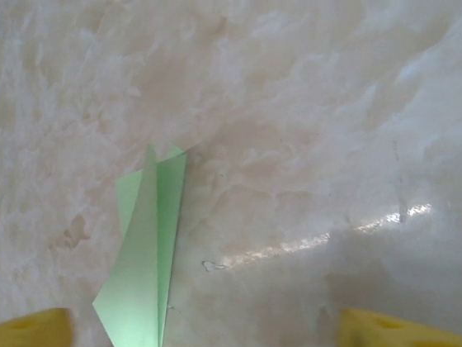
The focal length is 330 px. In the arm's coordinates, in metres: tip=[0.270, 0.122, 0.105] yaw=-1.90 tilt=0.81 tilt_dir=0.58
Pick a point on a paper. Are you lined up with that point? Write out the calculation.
Paper: at (131, 301)
Going straight down, the gripper lands at: (321, 271)
Error right in the picture ≈ -0.123 m
Error up in the picture ≈ -0.033 m
Picture right, in the arm's axes = (cos(yaw), sin(yaw)) = (cos(-1.90), sin(-1.90)) = (-0.323, -0.946)
Picture up, in the arm's axes = (-sin(yaw), cos(yaw)) = (0.946, -0.323)
Move = error right × picture right + error up × picture up = -0.123 × (-0.323, -0.946) + (-0.033) × (0.946, -0.323) = (0.009, 0.127) m
New position = tip + move = (0.270, 0.122) + (0.009, 0.127) = (0.279, 0.249) m
Distance to move = √(0.009² + 0.127²) = 0.127 m
Lined up (within 0.02 m)? 0.127 ≥ 0.02, so no
